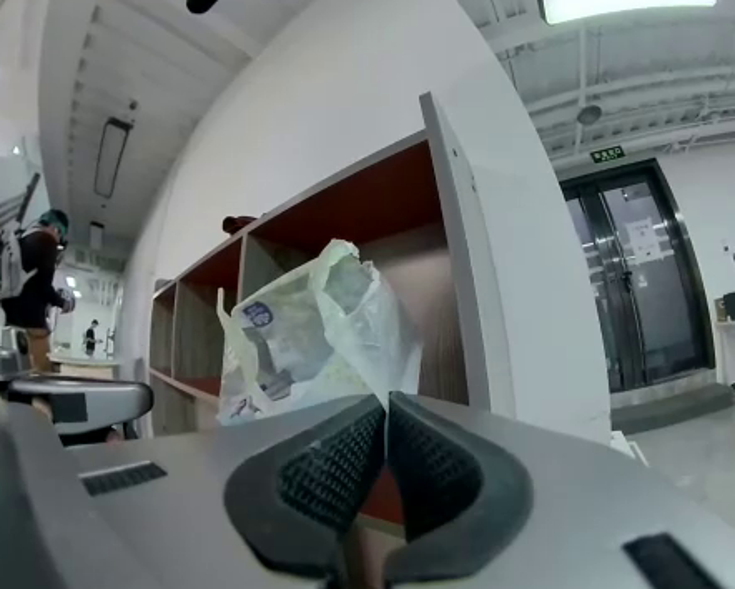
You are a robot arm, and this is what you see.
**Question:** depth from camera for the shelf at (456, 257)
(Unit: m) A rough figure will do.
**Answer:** Estimated at 0.14 metres.

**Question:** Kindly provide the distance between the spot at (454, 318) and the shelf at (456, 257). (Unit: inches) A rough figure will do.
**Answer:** About 5 inches.

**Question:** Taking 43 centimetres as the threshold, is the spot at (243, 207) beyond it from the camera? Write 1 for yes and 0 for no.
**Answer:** 1

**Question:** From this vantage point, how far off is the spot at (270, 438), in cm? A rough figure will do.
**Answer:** I'd say 7 centimetres.

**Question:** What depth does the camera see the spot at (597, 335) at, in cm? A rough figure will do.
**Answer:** Around 18 centimetres.

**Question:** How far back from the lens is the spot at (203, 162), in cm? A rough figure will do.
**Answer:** Depth: 100 centimetres.

